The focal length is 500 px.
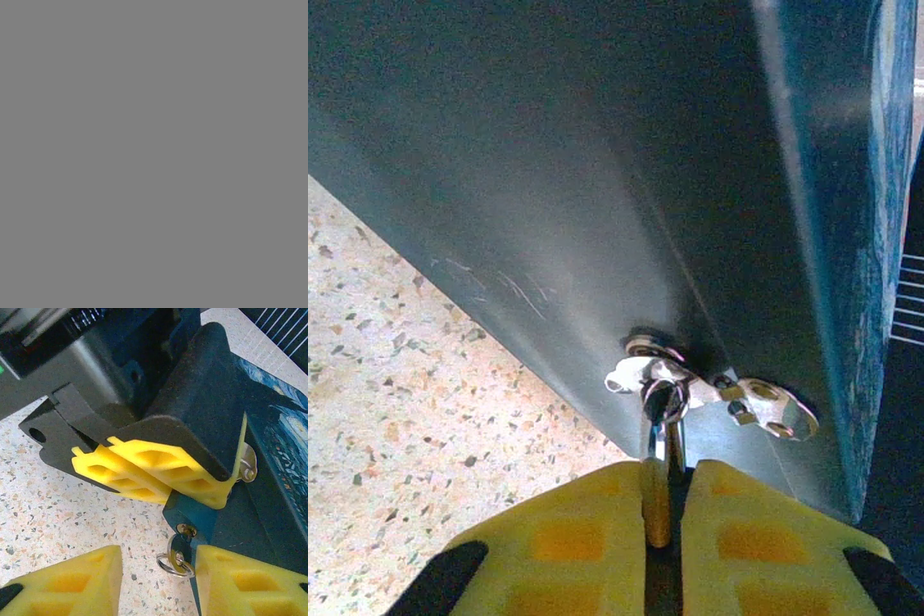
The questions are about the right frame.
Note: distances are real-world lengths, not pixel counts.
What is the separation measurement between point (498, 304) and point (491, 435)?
0.062m

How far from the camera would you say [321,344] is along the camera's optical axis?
105 millimetres

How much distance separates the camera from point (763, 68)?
37 millimetres

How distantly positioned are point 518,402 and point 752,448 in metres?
0.072

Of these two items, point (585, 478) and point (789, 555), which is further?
point (585, 478)

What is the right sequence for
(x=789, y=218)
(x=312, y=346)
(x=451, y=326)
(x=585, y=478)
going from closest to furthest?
(x=789, y=218) → (x=585, y=478) → (x=312, y=346) → (x=451, y=326)

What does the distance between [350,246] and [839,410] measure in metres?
0.098

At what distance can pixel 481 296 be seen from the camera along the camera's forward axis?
9.8 cm

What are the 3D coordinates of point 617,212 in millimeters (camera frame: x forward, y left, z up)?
(59, 0, 11)

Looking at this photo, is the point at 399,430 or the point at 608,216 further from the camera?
the point at 399,430

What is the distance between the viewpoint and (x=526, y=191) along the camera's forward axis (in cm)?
6.3

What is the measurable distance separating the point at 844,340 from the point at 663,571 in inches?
1.66

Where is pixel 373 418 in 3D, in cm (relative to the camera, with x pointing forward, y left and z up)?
(11.7, 5.5, -2.5)

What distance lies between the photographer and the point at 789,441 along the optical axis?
9.6cm

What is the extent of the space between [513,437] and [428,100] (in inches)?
4.57

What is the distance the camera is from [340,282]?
0.346 ft

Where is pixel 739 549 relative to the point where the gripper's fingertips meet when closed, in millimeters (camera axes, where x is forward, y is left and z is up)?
(-25, -8, 1)

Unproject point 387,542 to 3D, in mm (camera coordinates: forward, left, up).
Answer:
(127, 56, -58)

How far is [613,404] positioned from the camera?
0.123m

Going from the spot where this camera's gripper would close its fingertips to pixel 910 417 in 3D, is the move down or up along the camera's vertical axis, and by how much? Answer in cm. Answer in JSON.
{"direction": "down", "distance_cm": 10.4}

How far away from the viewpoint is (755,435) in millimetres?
105

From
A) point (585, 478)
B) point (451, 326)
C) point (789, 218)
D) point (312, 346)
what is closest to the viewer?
point (789, 218)

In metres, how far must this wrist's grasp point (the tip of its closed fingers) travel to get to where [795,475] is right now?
0.039

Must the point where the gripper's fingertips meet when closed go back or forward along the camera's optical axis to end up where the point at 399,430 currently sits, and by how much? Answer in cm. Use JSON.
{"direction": "forward", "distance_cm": 3.1}

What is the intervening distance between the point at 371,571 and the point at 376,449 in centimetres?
3.2

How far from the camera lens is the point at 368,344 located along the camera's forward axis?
113 millimetres

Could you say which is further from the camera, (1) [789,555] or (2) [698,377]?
(2) [698,377]
